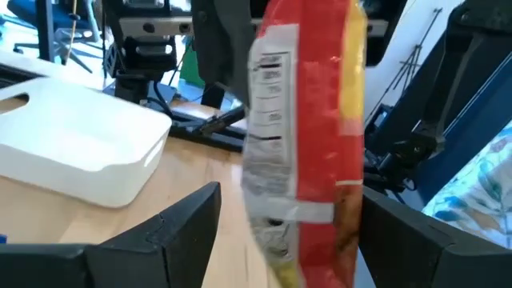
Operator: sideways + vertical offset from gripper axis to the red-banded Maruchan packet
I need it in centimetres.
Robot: right by 0.4 cm, up by 2.6 cm
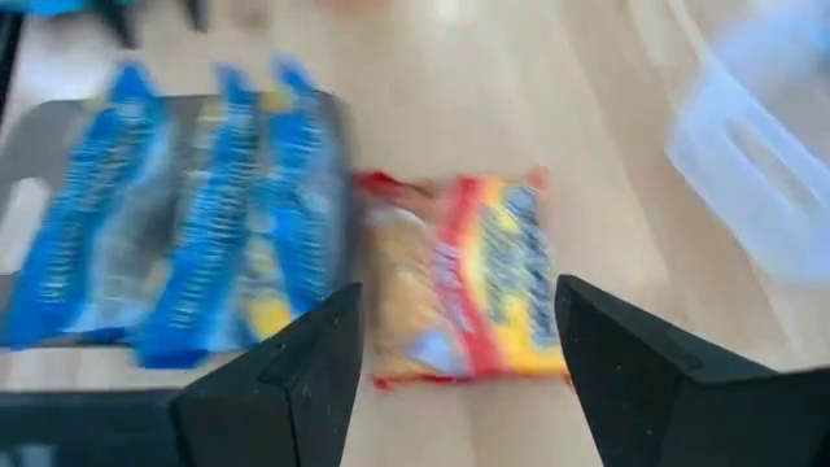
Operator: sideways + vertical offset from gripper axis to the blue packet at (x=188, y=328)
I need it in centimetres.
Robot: left by 10.3 cm, down by 4.1 cm
